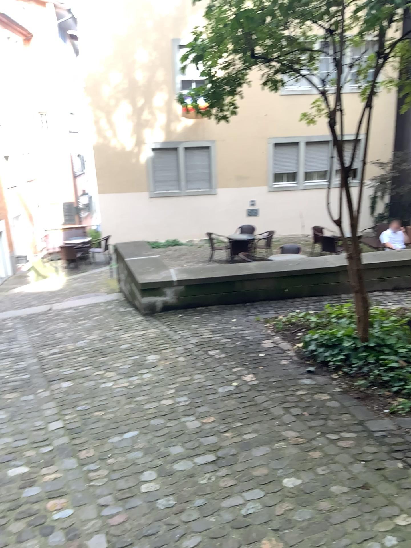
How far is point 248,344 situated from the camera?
13.6ft

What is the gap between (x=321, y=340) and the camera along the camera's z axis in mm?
3873

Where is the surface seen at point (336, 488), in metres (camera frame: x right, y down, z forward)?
(0.63, 1.05, 2.18)

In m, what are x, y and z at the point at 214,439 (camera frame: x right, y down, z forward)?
(0.05, 0.99, 2.65)

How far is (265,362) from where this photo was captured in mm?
3742

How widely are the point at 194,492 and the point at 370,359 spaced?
6.07 feet

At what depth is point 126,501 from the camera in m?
2.17

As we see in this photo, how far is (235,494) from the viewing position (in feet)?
7.11

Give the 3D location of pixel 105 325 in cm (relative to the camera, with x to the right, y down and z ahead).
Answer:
(-109, 63, 498)

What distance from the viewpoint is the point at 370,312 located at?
4.30m

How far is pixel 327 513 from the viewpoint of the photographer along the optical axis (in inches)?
79.6

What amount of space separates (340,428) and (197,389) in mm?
1046

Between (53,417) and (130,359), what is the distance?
3.36ft

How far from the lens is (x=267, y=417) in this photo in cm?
287

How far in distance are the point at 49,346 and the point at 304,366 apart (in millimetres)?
2437

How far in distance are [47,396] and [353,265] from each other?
8.53ft

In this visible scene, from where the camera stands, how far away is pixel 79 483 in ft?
7.57

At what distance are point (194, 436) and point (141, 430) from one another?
0.34 m
